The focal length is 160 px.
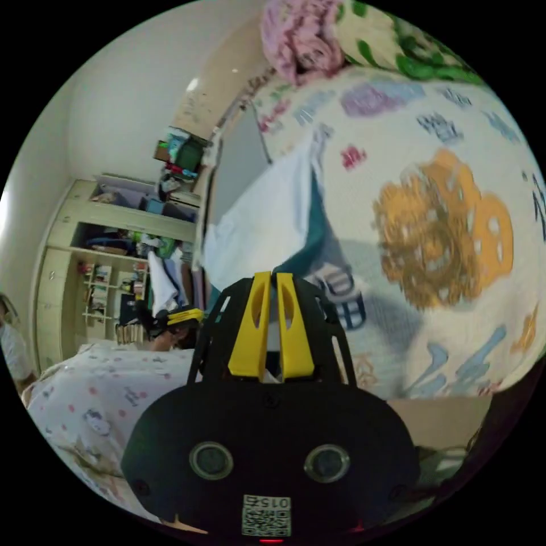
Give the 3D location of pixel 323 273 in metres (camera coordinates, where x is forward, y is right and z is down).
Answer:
(0.323, 0.111, -0.012)

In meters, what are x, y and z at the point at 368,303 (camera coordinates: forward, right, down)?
(0.252, 0.174, 0.043)

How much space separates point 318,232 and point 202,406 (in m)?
0.35

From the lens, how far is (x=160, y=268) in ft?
2.76

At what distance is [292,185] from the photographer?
412 mm

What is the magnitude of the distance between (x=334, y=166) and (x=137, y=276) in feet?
12.44

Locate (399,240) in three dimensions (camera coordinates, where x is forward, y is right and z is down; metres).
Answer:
(0.211, 0.215, -0.065)

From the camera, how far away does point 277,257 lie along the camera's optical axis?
422 mm

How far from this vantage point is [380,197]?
23.3 cm

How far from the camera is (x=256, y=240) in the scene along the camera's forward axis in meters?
0.50

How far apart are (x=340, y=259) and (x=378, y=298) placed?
106 mm

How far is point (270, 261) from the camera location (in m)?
0.44

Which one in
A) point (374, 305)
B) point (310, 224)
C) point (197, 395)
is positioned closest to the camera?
point (197, 395)

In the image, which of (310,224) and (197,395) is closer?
(197,395)

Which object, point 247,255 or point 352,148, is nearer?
point 352,148

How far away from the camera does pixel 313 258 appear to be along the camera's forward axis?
1.127 feet

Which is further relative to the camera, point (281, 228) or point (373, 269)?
point (281, 228)

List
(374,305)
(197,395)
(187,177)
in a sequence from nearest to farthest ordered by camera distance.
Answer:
(197,395), (374,305), (187,177)

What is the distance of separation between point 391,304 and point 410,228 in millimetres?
130

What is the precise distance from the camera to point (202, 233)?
3.636ft

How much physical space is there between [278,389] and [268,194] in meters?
0.55

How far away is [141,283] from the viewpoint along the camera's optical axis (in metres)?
2.60

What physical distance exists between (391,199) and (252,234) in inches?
16.30
